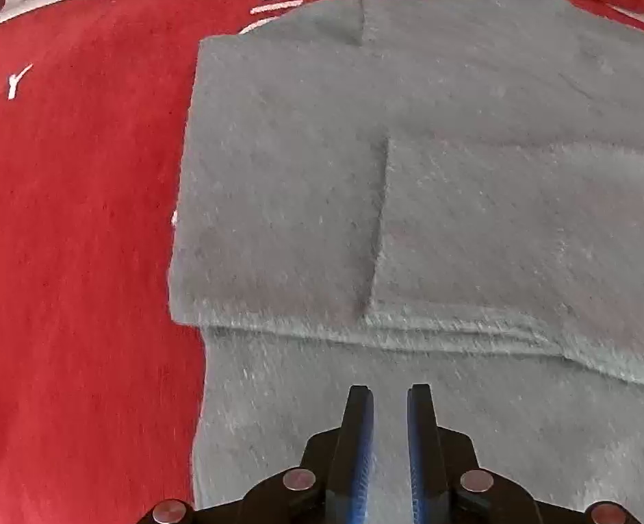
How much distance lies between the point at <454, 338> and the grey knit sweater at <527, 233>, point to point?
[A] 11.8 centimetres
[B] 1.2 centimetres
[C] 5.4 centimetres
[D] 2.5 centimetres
C
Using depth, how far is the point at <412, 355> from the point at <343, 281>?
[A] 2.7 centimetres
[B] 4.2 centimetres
B
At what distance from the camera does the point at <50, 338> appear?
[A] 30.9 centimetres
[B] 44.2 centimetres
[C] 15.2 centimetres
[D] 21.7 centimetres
D
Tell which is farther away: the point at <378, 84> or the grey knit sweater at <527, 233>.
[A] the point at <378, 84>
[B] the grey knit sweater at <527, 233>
A
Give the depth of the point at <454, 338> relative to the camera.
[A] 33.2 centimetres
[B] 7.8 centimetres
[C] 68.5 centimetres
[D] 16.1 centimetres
D
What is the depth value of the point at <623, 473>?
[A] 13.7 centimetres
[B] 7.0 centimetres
A
